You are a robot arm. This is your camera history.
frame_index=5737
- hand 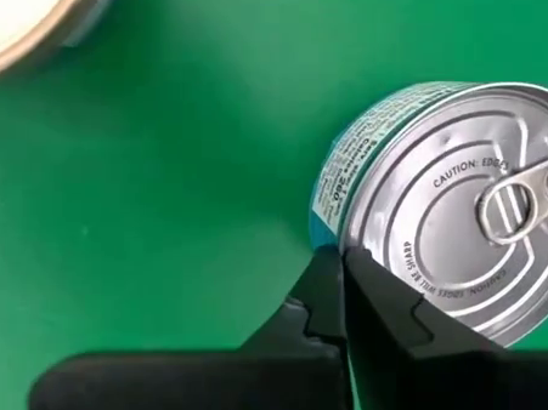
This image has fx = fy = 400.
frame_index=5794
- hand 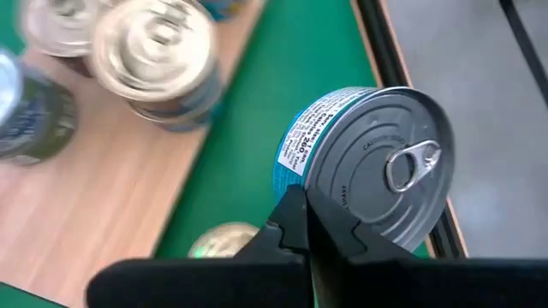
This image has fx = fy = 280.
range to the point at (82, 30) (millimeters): 242
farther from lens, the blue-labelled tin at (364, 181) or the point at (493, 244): point at (493, 244)
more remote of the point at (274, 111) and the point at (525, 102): point at (525, 102)
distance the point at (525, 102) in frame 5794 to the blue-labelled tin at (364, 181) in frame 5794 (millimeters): 1649
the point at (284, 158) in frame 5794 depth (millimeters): 127
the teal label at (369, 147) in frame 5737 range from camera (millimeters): 112
